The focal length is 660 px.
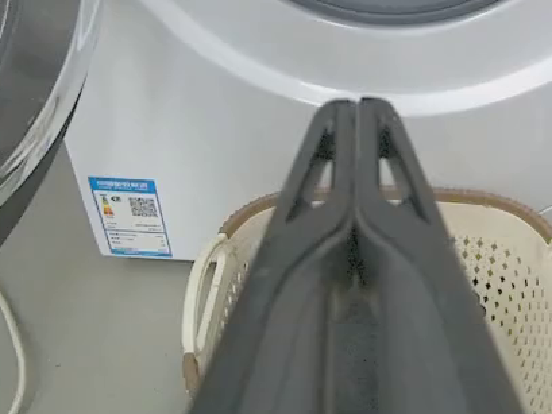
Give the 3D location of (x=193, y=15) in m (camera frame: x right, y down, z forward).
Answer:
(-0.070, -0.161, 0.555)

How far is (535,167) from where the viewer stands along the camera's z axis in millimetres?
573

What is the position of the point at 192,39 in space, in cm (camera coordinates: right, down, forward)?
(-7.1, -14.1, 55.8)

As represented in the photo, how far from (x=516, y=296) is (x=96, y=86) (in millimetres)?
421

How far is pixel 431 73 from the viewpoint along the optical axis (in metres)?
0.546

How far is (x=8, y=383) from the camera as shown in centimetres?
70.0

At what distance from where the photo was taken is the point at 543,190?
1.934 feet

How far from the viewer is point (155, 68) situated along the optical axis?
0.579 metres

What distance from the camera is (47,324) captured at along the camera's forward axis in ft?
2.450

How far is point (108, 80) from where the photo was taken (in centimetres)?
59.9

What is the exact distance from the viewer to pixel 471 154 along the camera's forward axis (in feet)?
1.891

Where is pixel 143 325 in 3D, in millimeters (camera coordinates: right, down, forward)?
(-130, 116, 727)

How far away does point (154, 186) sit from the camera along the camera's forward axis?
679mm
